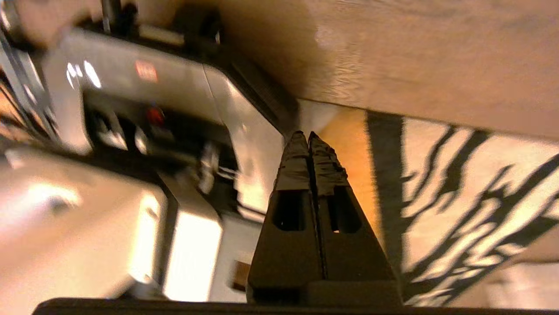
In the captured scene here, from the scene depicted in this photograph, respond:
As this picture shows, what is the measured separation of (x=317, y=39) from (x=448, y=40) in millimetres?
242

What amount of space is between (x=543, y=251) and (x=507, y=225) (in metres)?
0.16

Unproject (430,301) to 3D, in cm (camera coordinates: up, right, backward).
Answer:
(-53.0, 55.4, -102.4)

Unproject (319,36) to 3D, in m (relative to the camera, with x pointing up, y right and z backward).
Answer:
(0.241, 0.077, -0.556)

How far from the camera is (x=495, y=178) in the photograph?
684mm

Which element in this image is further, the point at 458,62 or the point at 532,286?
the point at 532,286

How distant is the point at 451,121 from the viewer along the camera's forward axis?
61.5cm

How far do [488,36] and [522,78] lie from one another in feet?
0.39

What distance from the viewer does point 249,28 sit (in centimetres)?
57.4

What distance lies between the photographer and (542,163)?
2.065ft

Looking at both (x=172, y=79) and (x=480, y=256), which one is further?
(x=480, y=256)

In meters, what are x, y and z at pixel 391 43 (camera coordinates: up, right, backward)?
(0.219, 0.213, -0.536)

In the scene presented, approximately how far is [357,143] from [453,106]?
0.22 metres

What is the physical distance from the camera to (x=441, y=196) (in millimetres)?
760

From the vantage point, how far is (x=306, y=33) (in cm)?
55.6

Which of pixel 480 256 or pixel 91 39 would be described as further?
pixel 480 256

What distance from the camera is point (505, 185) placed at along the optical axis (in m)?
0.69

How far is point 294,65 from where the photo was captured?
0.61 m

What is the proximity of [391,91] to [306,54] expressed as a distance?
200 millimetres

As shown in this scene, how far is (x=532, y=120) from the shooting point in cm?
57.5

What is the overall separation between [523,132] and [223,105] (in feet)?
2.08
